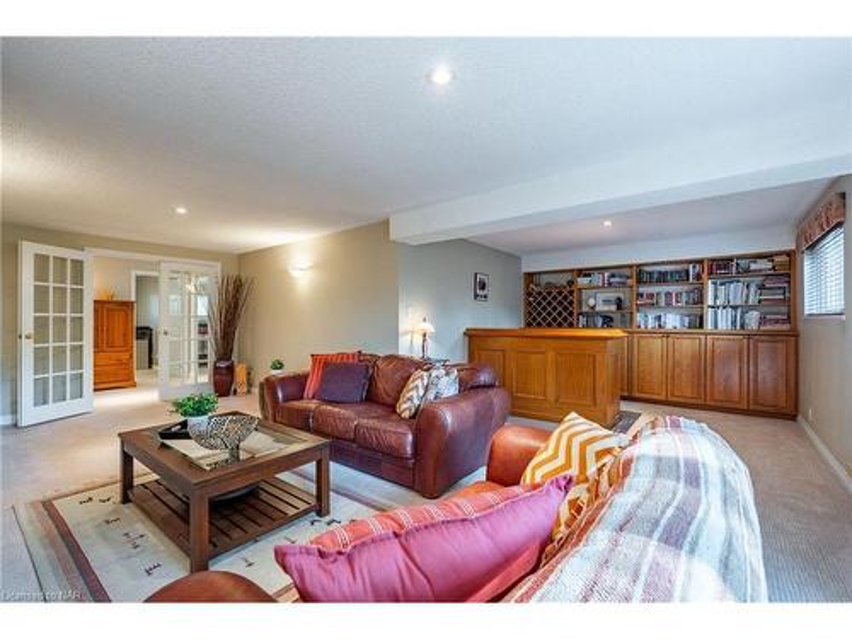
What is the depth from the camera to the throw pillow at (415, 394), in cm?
270.1
